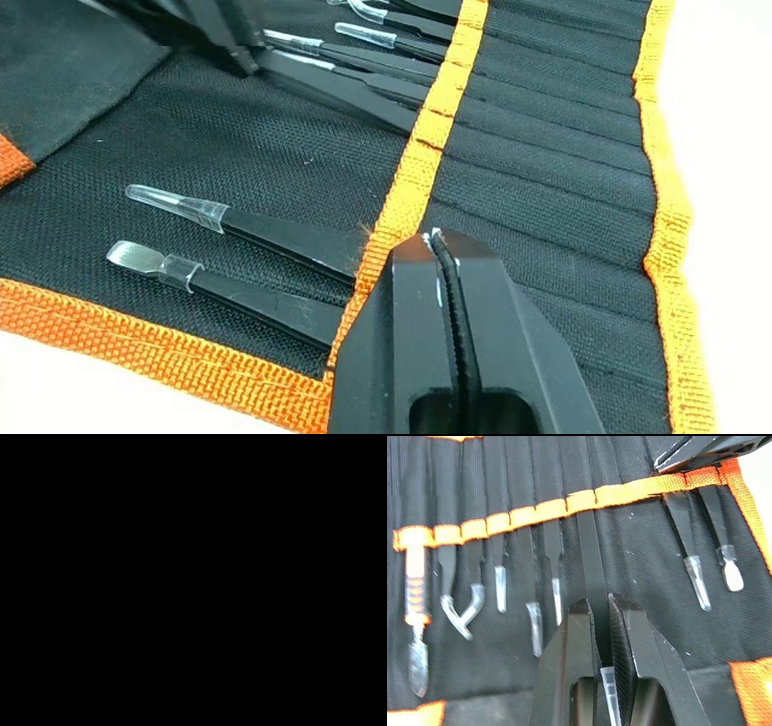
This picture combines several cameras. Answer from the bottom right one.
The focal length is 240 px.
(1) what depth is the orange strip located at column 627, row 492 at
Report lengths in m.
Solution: About 0.124 m.
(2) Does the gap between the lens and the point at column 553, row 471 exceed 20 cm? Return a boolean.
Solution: False
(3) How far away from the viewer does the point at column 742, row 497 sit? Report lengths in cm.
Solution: About 11.5 cm.
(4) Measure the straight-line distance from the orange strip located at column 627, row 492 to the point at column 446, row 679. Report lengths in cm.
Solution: About 13.1 cm.
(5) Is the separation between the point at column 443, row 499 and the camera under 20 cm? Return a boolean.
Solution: True
